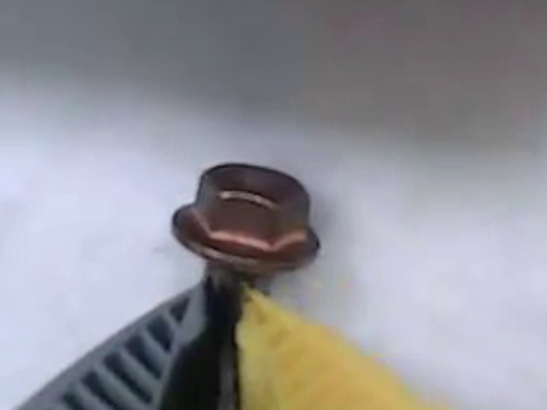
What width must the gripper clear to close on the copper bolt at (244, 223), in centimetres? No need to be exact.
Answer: 2 cm
